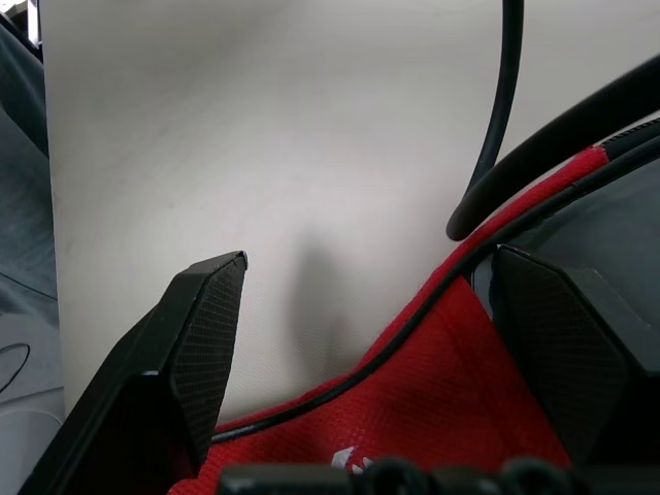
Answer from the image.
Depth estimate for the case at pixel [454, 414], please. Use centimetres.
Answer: About 9.2 cm.
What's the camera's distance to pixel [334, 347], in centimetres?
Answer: The camera is 11.8 cm from pixel [334, 347].
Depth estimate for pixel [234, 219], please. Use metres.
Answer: Somewhere near 0.147 m.
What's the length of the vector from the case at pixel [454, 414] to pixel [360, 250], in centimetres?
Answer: Somewhere around 5.6 cm.
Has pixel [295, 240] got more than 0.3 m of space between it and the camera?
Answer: no
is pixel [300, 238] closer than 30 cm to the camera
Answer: yes
